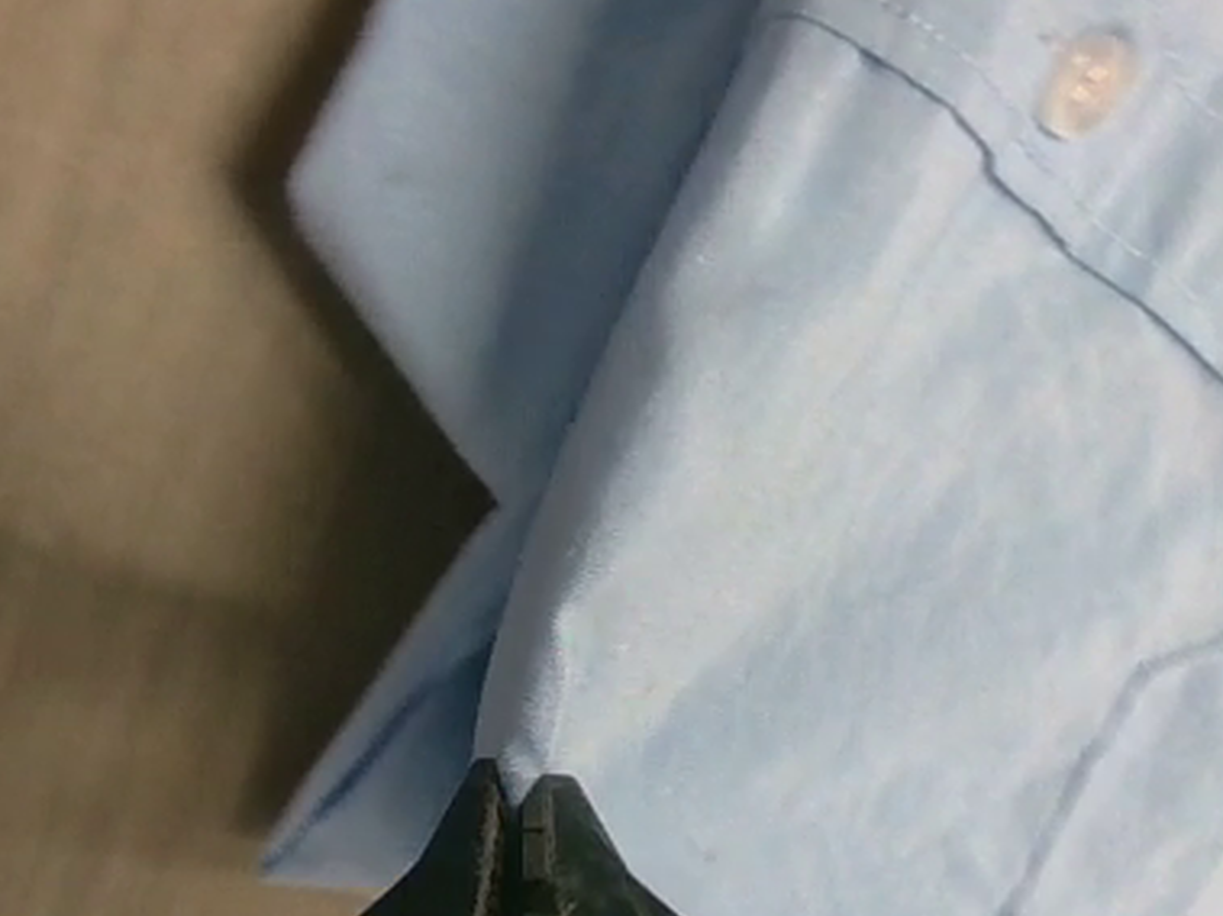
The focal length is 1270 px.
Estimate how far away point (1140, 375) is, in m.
0.188
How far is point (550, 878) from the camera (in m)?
0.107
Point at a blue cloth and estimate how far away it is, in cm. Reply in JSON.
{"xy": [976, 298], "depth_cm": 17.1}
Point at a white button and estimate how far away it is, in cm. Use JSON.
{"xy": [1098, 66], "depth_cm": 16.5}
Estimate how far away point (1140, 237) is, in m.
0.179
